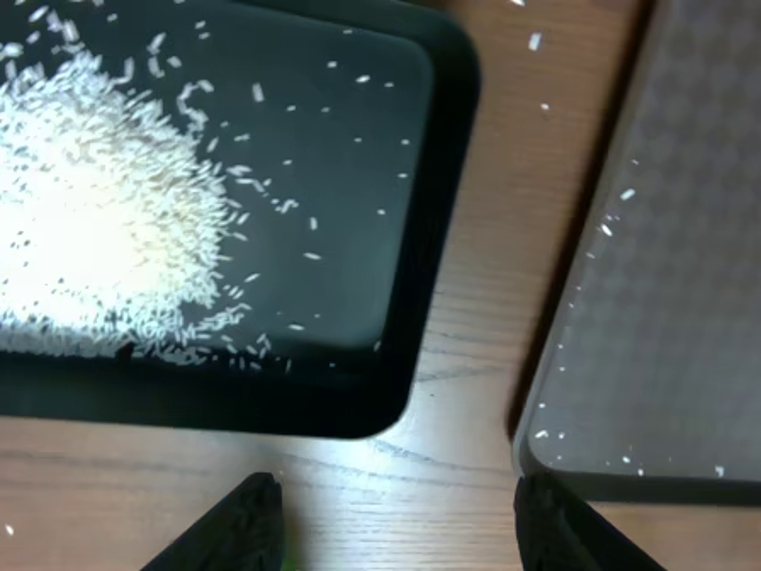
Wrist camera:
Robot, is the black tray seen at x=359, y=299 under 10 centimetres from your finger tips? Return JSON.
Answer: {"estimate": false}
